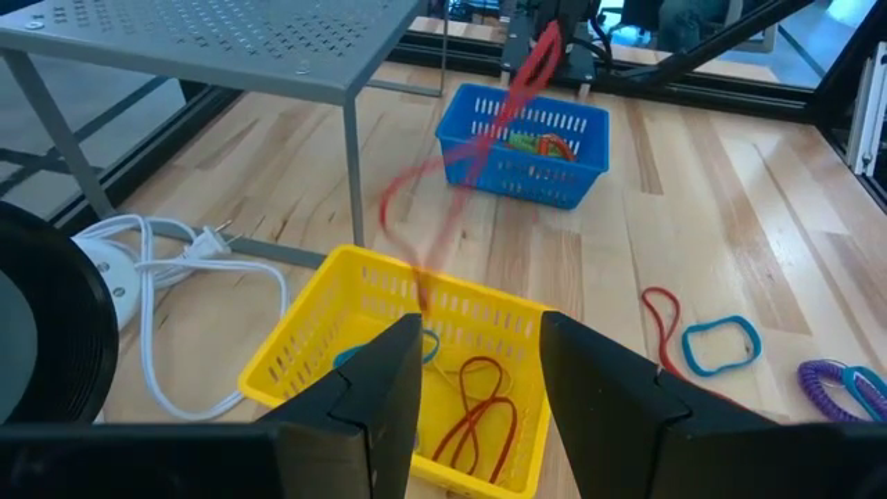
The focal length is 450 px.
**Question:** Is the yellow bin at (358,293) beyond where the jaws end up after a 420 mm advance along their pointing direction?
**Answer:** no

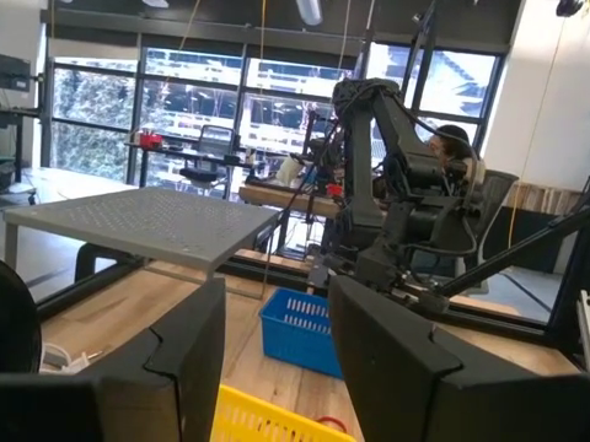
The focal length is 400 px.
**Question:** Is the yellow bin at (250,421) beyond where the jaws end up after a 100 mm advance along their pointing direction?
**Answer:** yes

